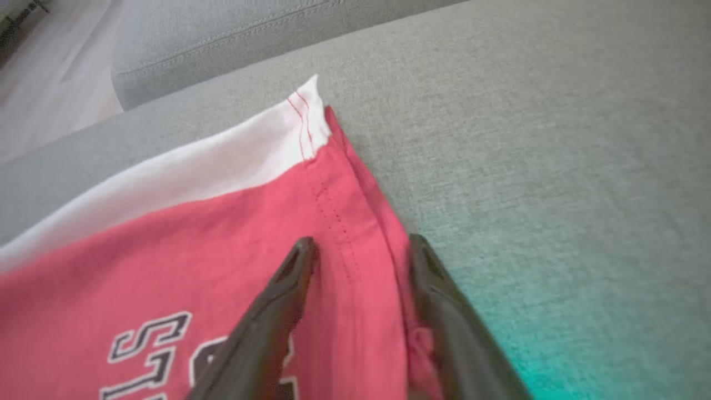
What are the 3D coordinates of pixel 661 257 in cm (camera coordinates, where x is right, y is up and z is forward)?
(8.7, -1.0, 7.4)

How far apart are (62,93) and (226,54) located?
1.617 m

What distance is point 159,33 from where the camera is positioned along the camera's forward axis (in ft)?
1.085

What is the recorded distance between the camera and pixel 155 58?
32.7 centimetres

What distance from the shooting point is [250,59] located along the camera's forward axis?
0.319 meters

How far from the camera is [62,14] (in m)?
1.917

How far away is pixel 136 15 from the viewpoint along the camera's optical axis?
1.217 ft

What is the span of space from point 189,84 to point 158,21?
10.0cm

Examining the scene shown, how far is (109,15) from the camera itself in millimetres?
1543

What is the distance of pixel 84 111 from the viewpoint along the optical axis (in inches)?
42.37

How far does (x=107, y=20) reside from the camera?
151.9 centimetres

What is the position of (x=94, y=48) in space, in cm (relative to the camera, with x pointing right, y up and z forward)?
(-139.5, 93.1, 137.5)

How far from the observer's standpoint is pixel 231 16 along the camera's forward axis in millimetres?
306

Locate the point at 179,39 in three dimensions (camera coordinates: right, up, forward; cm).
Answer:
(-21.1, 22.0, 31.8)
